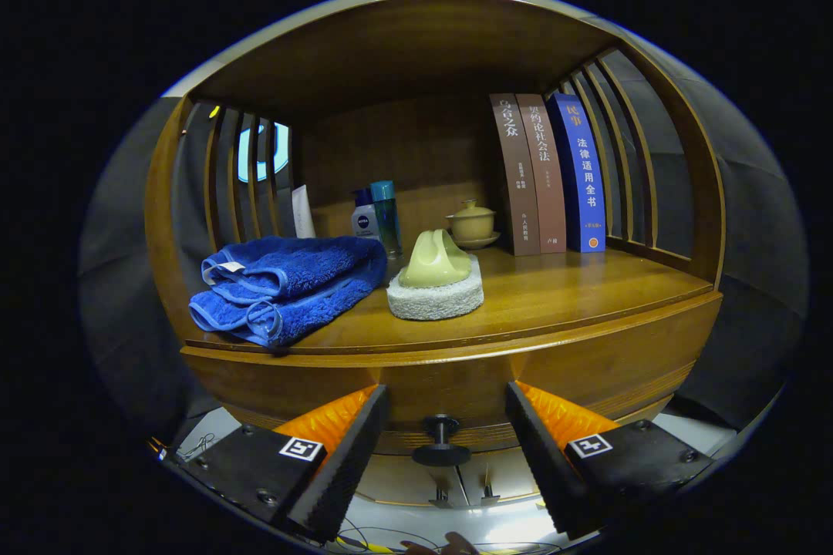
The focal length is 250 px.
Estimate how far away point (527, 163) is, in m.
0.269
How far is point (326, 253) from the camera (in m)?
0.211
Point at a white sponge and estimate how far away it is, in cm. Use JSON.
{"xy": [419, 303], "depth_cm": 16.6}
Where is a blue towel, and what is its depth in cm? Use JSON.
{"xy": [295, 280], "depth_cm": 16.6}
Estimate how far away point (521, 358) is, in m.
0.129
